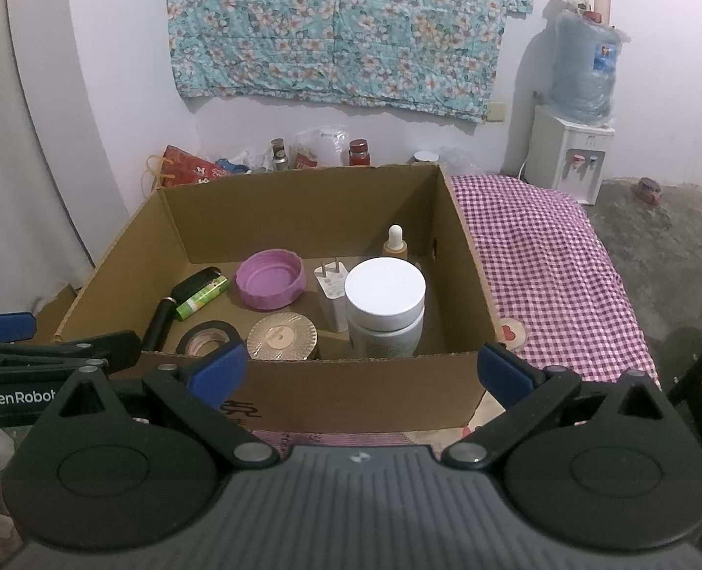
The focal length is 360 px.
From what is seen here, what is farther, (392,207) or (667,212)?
(667,212)

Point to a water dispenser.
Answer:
(571,157)

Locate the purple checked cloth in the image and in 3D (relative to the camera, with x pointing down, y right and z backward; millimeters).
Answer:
(551,274), at (-9, 222, -363)

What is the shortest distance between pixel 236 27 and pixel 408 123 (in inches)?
31.00

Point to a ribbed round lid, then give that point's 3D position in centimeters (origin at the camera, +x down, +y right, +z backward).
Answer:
(281,337), at (4.5, -5.9, -30.7)

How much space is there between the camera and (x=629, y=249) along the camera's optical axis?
109.2 cm

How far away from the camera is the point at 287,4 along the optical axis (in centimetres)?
102.8

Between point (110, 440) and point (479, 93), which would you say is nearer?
point (110, 440)

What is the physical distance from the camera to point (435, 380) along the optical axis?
214 millimetres

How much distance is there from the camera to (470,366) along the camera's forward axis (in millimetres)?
203

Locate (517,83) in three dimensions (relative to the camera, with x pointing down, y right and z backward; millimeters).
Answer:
(-780, 650, -1164)

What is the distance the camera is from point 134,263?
337 mm

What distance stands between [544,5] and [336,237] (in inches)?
52.41

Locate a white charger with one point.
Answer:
[331, 288]

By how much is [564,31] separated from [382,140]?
0.864 m

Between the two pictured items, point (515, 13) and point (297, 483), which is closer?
point (297, 483)

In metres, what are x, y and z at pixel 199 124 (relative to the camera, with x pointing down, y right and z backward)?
(-0.673, -0.652, -1.354)

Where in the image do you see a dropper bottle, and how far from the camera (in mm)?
(396, 243), 324 mm

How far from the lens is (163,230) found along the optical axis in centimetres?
39.2

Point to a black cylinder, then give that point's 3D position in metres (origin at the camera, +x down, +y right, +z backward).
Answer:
(158, 325), at (0.045, -0.202, -0.347)

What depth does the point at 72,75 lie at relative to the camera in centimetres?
66.5

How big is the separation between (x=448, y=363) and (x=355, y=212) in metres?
0.225

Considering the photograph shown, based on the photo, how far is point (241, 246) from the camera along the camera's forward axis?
0.422 metres
